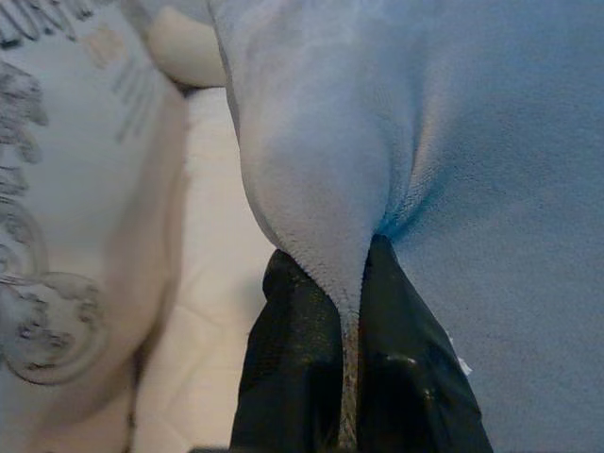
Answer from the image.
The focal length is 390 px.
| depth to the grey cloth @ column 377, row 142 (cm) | 9.2 |
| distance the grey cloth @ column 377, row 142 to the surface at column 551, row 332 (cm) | 6.0 |
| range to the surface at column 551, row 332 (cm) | 9.0 |
